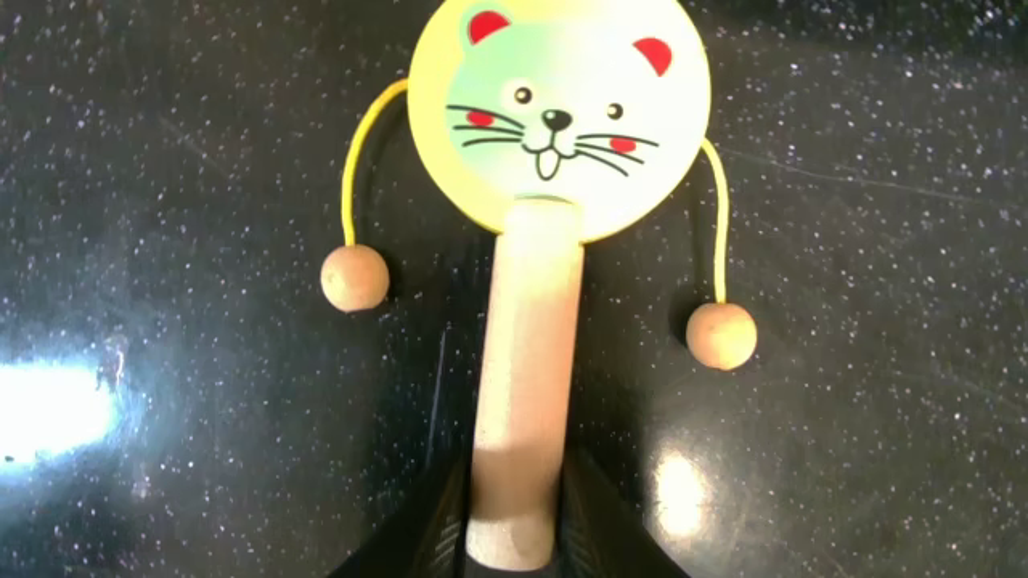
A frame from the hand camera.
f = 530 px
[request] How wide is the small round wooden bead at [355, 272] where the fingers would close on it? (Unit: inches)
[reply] 0.4 in
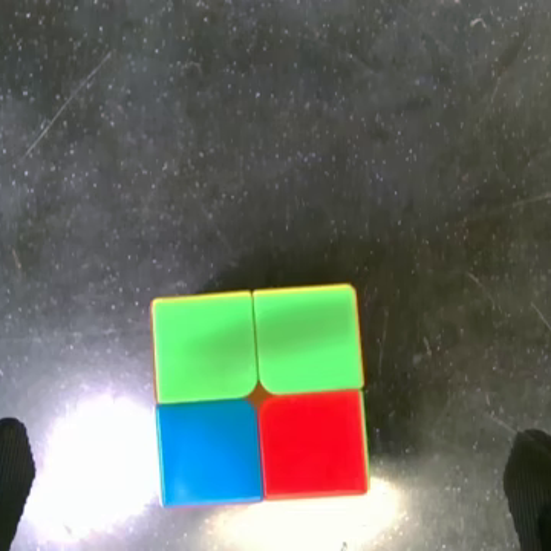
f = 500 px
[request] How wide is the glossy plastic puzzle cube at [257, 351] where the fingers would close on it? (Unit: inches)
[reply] 1.9 in
